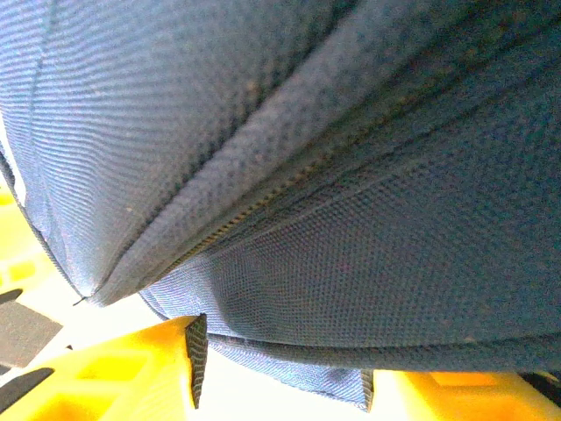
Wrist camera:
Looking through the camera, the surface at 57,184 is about 9 centimeters away.
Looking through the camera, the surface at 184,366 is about 8 centimeters away.
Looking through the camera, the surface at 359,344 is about 7 centimeters away.
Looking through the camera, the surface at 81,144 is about 7 centimeters away.
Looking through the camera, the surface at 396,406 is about 7 centimeters away.
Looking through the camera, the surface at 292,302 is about 7 centimeters away.
